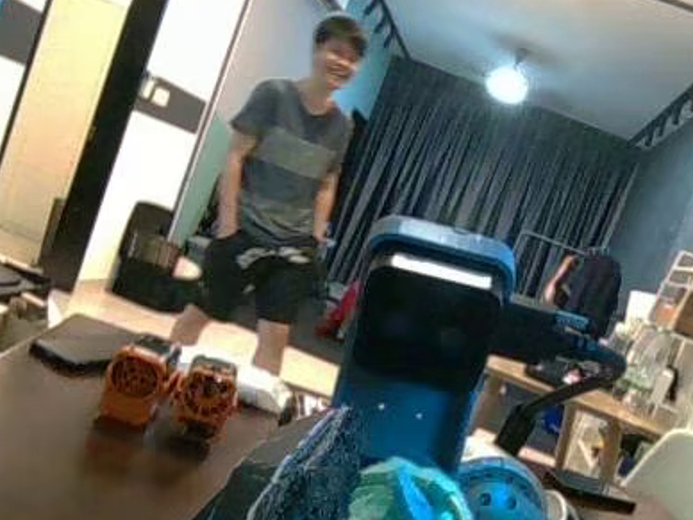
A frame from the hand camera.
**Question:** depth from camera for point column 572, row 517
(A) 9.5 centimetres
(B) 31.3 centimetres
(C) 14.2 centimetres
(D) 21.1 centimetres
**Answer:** B

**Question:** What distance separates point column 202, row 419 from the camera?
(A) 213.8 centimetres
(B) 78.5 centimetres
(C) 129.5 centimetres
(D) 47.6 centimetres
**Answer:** B

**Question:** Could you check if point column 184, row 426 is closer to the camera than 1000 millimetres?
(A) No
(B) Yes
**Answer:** B

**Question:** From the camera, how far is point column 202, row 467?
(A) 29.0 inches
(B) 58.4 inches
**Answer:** A

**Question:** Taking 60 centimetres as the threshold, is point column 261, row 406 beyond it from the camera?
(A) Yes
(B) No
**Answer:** A

